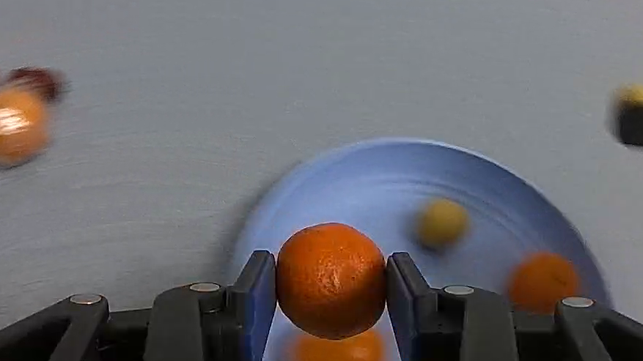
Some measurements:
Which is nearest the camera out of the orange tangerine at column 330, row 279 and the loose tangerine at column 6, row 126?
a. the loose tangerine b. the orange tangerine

b

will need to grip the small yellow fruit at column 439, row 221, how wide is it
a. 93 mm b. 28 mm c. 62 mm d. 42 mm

b

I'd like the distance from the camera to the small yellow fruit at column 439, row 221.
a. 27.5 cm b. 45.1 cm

a

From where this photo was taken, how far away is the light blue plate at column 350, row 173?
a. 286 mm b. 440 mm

a

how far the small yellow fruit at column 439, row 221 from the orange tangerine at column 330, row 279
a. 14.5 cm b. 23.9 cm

a

